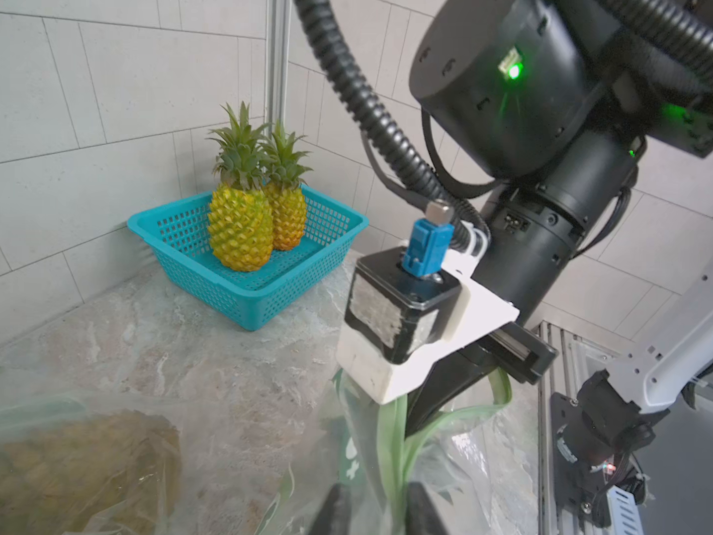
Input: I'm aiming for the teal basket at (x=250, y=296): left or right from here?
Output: left
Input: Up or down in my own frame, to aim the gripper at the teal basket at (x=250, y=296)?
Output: down
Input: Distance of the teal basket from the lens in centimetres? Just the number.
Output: 44.8
